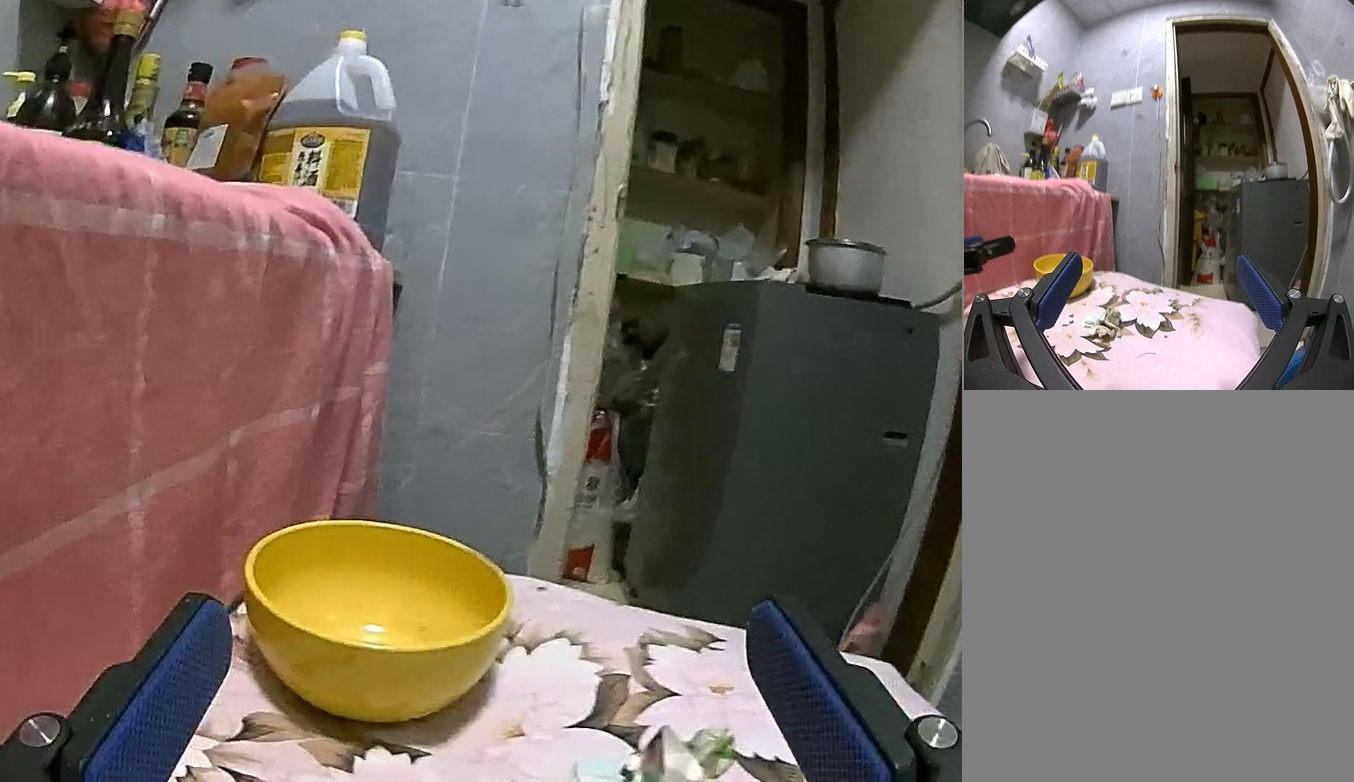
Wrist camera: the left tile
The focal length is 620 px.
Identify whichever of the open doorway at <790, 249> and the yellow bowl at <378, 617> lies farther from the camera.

the open doorway

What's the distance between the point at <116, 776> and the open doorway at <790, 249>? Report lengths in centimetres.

211.1 cm

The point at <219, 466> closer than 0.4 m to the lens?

yes

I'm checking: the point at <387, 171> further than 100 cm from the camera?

no

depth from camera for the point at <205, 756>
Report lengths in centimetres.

19.9 cm

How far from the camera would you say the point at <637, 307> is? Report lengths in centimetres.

176.5 cm

